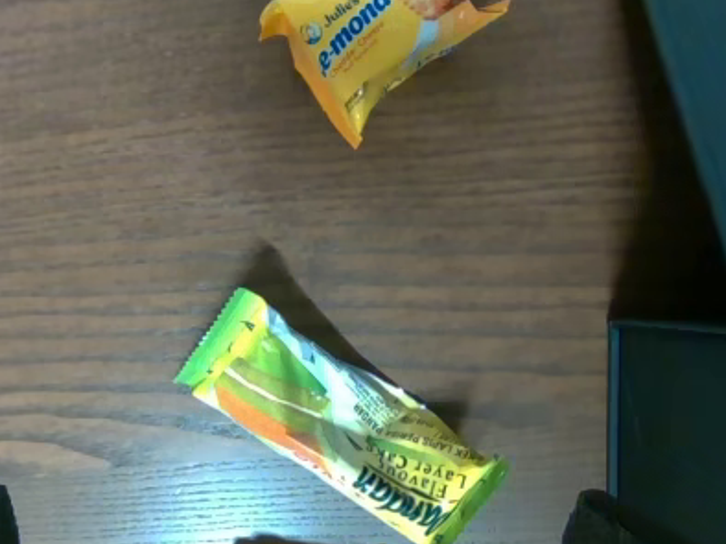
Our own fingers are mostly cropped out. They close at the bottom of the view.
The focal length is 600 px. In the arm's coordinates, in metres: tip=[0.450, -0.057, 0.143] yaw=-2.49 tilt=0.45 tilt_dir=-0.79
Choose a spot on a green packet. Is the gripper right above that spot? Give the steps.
Green packet: at (327, 413)
Where the gripper would land: (303, 396)
Gap right in the image ≈ 0.009 m
Gap up in the image ≈ -0.007 m
Image right, in the arm's axes = (cos(yaw), sin(yaw)) = (cos(-2.49), sin(-2.49)) = (-0.795, -0.606)
Image up, in the arm's axes = (-sin(yaw), cos(yaw)) = (0.606, -0.795)
Move = gap right · image right + gap up · image up = 0.009 · (-0.795, -0.606) + (-0.007) · (0.606, -0.795) = (-0.011, 0.000) m
Target = tip + move = (0.450, -0.057) + (-0.011, 0.000) = (0.439, -0.057) m
Distance to move = √((-0.011)² + 0.000²) = 0.011 m
Lined up (within 0.02 m)? 0.011 < 0.02, so yes
